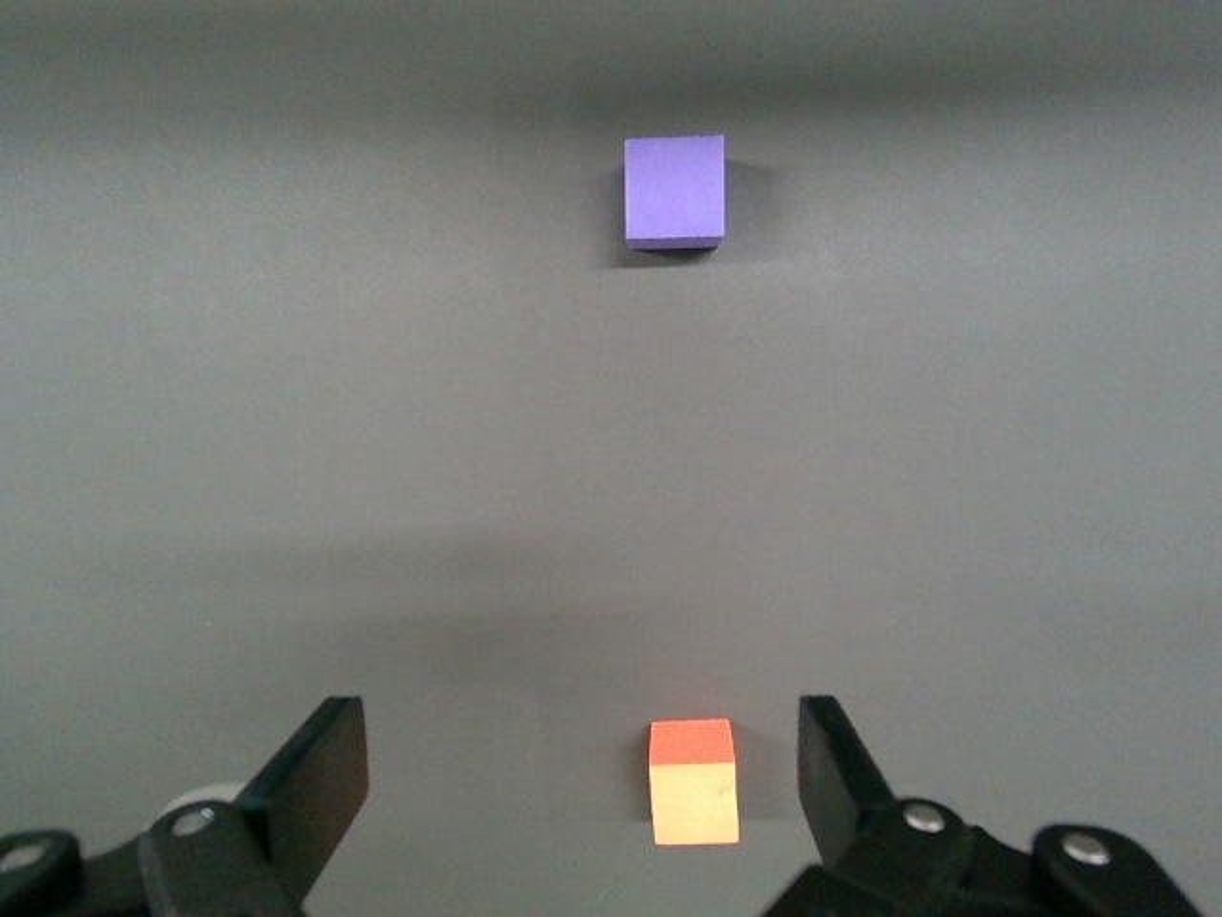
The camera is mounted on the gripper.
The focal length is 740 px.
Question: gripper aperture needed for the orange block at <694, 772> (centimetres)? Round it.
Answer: I'd estimate 6 cm.

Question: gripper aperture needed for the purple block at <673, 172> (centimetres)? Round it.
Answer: I'd estimate 6 cm.

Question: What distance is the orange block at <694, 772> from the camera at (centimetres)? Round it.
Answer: Somewhere near 51 cm.

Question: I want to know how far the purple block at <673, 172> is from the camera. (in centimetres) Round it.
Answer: I'd say 45 cm.

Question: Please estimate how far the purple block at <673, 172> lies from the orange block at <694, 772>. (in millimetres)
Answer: Somewhere around 395 mm.

